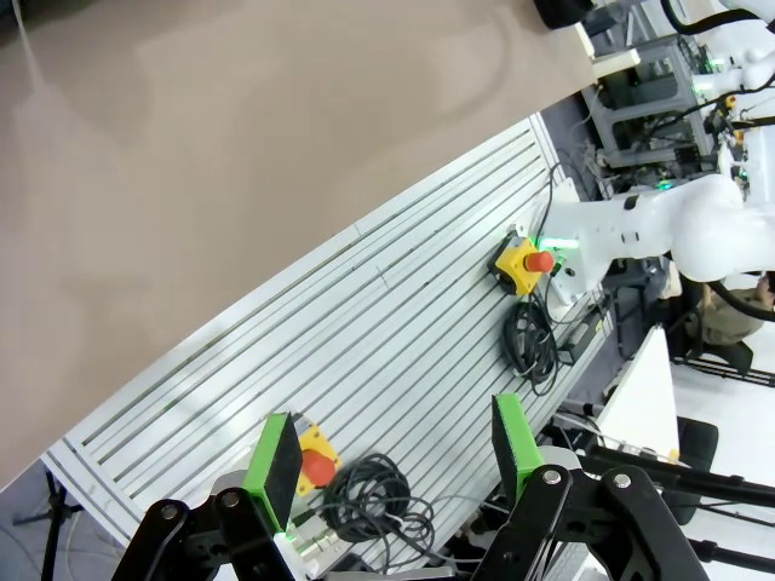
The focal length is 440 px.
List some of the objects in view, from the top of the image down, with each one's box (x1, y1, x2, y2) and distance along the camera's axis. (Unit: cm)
1. gray metal frame: [581, 35, 713, 168]; 216.7 cm
2. white panel: [45, 117, 603, 542]; 65.9 cm
3. coiled black cable: [500, 293, 559, 397]; 80.5 cm
4. black power adapter: [558, 304, 608, 366]; 91.5 cm
5. black chair: [662, 416, 719, 525]; 140.0 cm
6. coiled black cable: [321, 453, 435, 573]; 62.7 cm
7. black tripod: [13, 470, 84, 581]; 93.8 cm

